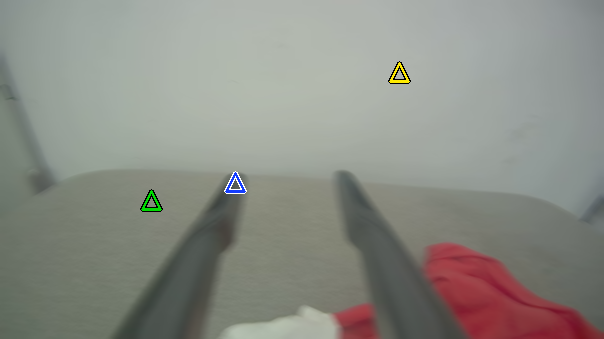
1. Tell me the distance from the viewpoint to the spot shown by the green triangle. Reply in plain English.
About 367 mm.
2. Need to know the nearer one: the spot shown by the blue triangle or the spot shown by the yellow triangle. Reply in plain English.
It looks like the spot shown by the blue triangle is nearer.
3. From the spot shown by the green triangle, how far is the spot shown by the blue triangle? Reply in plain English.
Around 353 mm.
